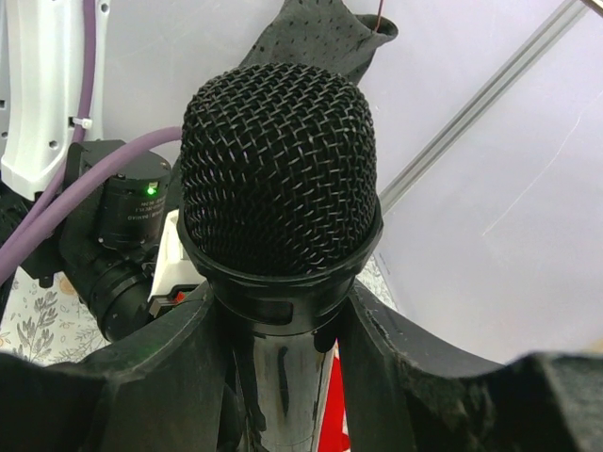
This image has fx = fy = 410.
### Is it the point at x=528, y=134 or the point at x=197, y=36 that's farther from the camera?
the point at x=528, y=134

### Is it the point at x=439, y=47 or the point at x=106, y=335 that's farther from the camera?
the point at x=439, y=47

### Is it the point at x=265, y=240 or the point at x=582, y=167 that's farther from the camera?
the point at x=582, y=167

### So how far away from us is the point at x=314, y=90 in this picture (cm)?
about 8.2 cm

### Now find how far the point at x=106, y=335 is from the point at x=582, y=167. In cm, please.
about 74.4 cm

